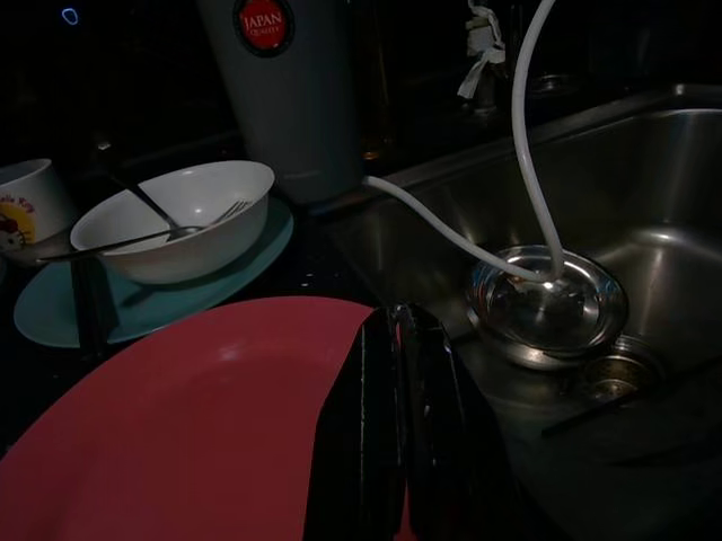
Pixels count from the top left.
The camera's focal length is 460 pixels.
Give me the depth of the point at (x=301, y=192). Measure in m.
Approx. 0.430 m.
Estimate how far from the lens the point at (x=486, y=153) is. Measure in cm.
Approx. 52.7 cm.
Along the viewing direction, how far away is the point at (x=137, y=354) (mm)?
Approx. 261 mm.
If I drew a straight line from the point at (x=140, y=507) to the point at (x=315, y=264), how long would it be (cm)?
Approx. 19.4 cm.
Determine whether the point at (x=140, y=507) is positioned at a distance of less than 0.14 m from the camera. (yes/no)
No.
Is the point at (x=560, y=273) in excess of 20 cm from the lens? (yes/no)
Yes.
